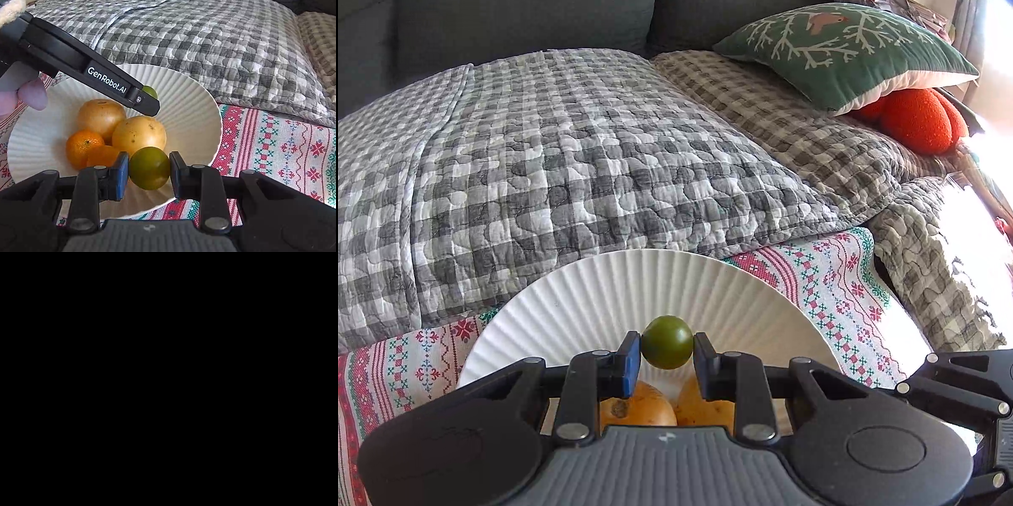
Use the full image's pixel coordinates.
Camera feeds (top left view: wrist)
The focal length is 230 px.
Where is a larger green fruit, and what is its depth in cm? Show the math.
Position in the image: (150, 167)
Edges: (149, 146), (149, 190)
Span in pixels = 190 - 146 = 44 px
Actual span ~ 2.9 cm
Distance from the camera = focal length * actual span / span in pixels = 230 * 2.9 / 44 = 15.2 cm
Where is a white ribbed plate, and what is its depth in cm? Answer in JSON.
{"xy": [191, 95], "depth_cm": 24.3}
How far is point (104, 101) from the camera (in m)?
0.231
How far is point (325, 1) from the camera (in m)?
0.480
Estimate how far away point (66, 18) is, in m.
0.443
